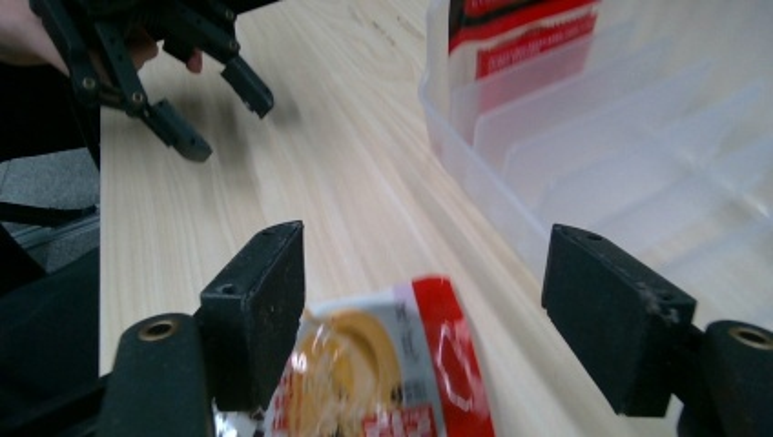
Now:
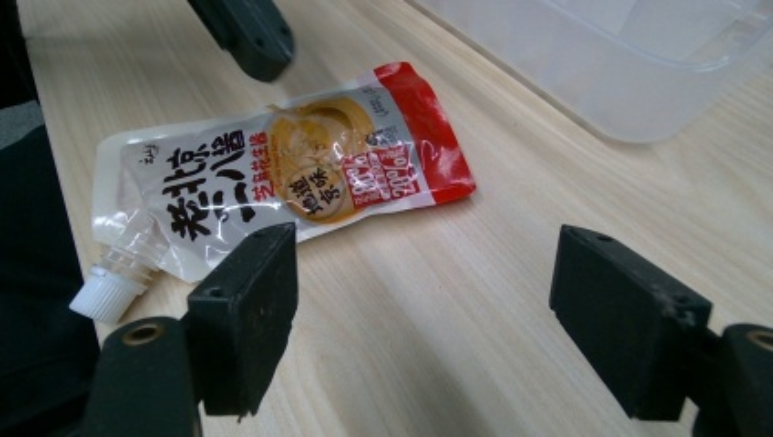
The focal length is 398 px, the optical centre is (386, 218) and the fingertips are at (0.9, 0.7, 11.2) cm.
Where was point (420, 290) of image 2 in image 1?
out of view
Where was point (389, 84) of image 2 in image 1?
[424, 311]
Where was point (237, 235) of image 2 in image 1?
out of view
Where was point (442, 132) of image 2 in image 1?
[472, 383]
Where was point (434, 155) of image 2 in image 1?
[462, 411]
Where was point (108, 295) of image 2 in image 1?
out of view
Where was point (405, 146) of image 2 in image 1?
[431, 407]
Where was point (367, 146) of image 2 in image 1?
[391, 402]
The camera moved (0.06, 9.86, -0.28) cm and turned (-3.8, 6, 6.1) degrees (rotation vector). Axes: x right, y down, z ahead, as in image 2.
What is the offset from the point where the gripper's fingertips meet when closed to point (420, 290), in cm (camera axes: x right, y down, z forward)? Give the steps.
Same point in image 1: out of view, so can't triangulate
Depth ≈ 15.6 cm
Right of the camera = (x − centre x) × depth ÷ focal length = (420 − 386) × 15.6 ÷ 398 = 1.3 cm
Down from the camera = (y − centre y) × depth ÷ focal length = (290 − 218) × 15.6 ÷ 398 = 2.8 cm
From the fingertips = (right, down, depth) − fingertips = (1.3, 2.8, 15.6) − (0.9, 0.7, 11.2) = (0.4, 2.1, 4.4) cm
If I closed now, would that point be between the fingertips? no
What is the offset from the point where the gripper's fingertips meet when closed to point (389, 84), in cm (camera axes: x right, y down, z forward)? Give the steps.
Same point in image 1: (424, 311)
Lens distortion: small
Without the rotation = (424, 311) rotated by (3.8, -6, -6.1) degrees = (390, 281)
Parallax in y = 281 − 84 = 197 px
Pixels from centre = 281 − 218 = 63 px
Depth = (focal length × move down − pixels from centre × move ahead) ÷ parallax = (398 × 9.86 − 63 × (-0.28)) ÷ 197 = (3924.28 − (-17.64)) ÷ 197 = 3941.92 ÷ 197 = 20.0 cm
Right of the camera = (x − centre x) × depth ÷ focal length = (389 − 386) × 20.0 ÷ 398 = 0.2 cm
Down from the camera = (y − centre y) × depth ÷ focal length = (84 − 218) × 20.0 ÷ 398 = -6.7 cm
From the fingertips = (right, down, depth) − fingertips = (0.2, -6.7, 20.0) − (0.9, 0.7, 11.2) = (-0.7, -7.4, 8.8) cm
If I closed now, would that point be between the fingertips? no
